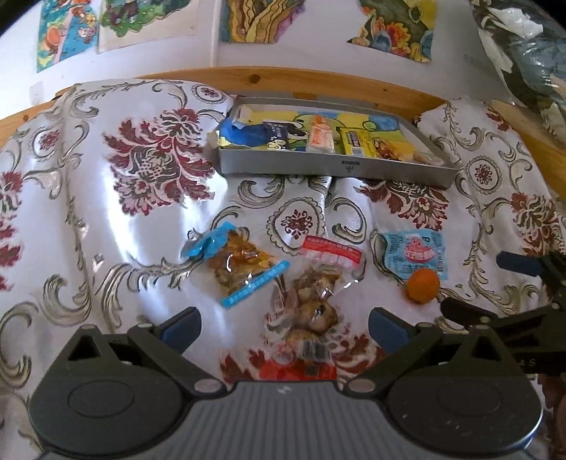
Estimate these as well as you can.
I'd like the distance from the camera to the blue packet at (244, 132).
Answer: 40.1 cm
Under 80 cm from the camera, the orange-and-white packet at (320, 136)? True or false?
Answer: true
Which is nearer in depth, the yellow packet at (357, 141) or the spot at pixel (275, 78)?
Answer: the yellow packet at (357, 141)
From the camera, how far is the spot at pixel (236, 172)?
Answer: 32.6 cm
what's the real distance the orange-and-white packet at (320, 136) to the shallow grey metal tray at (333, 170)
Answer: 6.6 cm
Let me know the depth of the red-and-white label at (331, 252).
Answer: 24.8 cm
